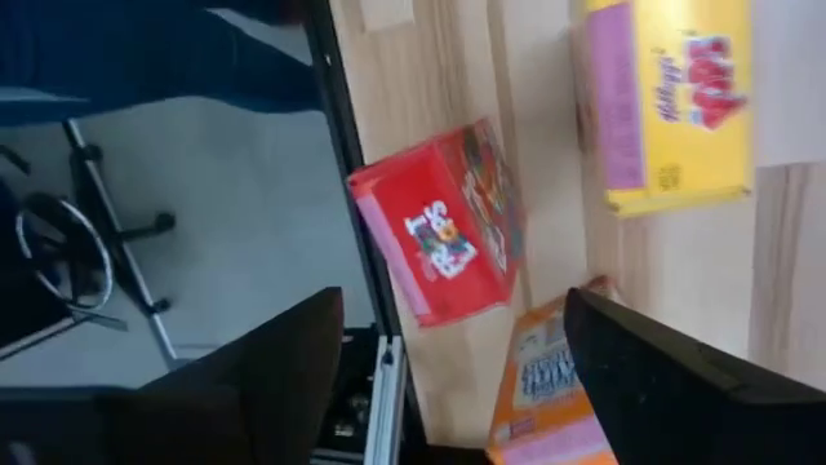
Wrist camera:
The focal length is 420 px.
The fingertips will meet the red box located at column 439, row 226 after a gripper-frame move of 0 inches left, 0 inches up and 2 inches forward.
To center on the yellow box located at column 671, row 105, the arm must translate right.
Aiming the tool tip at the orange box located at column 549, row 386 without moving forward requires 2 inches right and 3 inches down.
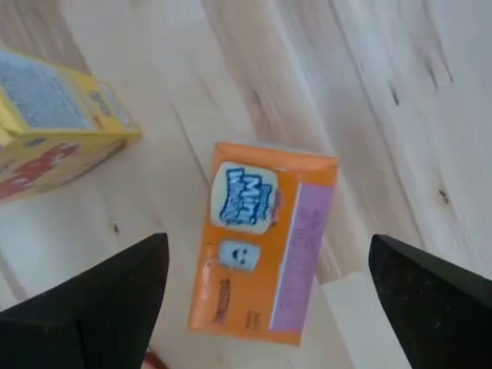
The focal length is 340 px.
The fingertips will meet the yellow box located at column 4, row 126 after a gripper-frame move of 4 inches left, 1 inch up and 1 inch forward.
